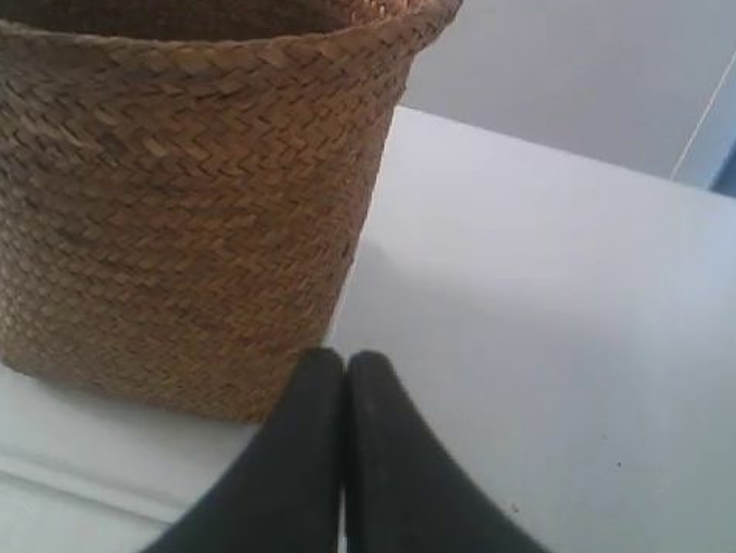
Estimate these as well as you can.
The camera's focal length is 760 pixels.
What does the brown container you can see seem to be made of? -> It seems to be made of woven natural plant fibre, such as seagrass or straw.
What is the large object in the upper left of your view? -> A brown woven basket.
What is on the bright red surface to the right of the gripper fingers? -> That surface is white, with only small specks.
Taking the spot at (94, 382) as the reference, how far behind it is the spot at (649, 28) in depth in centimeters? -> ~42.5 cm
